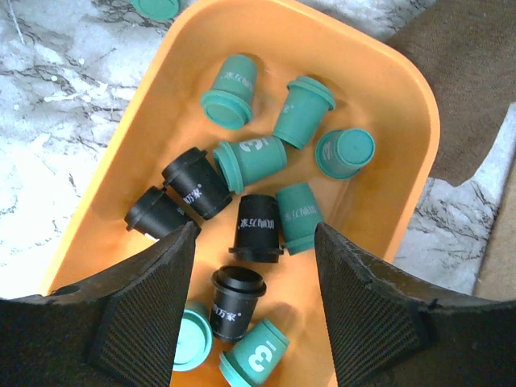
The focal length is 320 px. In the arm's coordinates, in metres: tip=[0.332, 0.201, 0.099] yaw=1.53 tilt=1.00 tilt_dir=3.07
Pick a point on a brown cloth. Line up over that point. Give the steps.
Brown cloth: at (459, 42)
Spot straight below the gripper: (247, 233)
Offset right in the image ~ 0.121 m
Offset up in the image ~ 0.107 m
Image right, in the arm's axes = (cos(yaw), sin(yaw)) = (cos(1.53), sin(1.53)) = (0.041, 0.999)
Image up, in the arm's axes = (-sin(yaw), cos(yaw)) = (-0.999, 0.041)
Move = offset right * image right + offset up * image up = 0.121 * (0.041, 0.999) + 0.107 * (-0.999, 0.041) = (-0.102, 0.125) m
New position = tip + move = (0.332, 0.201) + (-0.102, 0.125) = (0.230, 0.326) m
Length of the move = sqrt((-0.102)**2 + 0.125**2) = 0.161 m
Lined up before moving (within 0.02 m)? 0.161 >= 0.02, so no
